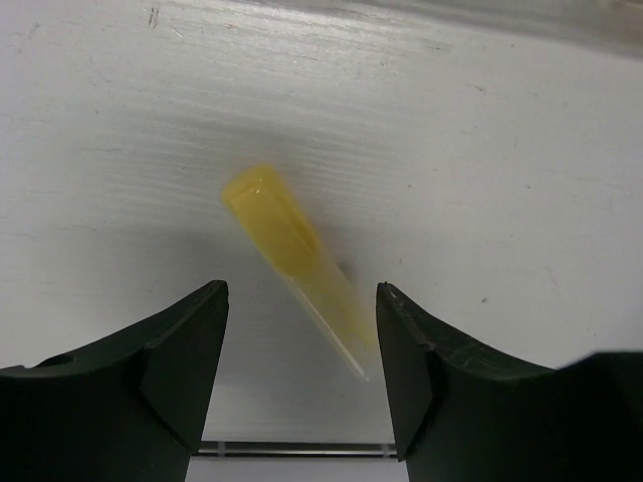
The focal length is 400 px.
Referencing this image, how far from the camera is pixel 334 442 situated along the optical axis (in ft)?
0.742

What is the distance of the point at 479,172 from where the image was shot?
169 millimetres

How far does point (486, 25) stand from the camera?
14.6 centimetres

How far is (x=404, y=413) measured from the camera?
0.325ft

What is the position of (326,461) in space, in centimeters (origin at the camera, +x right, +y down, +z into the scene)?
(0.7, 12.6, 22.9)

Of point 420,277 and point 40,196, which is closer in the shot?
point 40,196

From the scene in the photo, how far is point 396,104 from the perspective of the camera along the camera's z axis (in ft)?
0.504

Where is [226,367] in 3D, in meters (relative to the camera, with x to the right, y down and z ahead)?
(-0.044, 0.061, 0.196)

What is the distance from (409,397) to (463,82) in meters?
0.121

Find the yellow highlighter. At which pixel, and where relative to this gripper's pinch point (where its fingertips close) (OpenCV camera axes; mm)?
(296, 256), offset (-2, -12, 9)

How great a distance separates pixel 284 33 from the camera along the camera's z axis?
5.49 inches

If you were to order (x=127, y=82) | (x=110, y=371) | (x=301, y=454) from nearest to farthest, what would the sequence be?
1. (x=110, y=371)
2. (x=127, y=82)
3. (x=301, y=454)

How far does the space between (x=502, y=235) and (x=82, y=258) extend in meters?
0.186

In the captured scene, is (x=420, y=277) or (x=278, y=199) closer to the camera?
(x=278, y=199)

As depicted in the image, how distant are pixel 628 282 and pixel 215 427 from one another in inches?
9.06

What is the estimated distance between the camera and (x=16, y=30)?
131mm

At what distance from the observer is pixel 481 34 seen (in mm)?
147

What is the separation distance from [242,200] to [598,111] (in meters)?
0.152
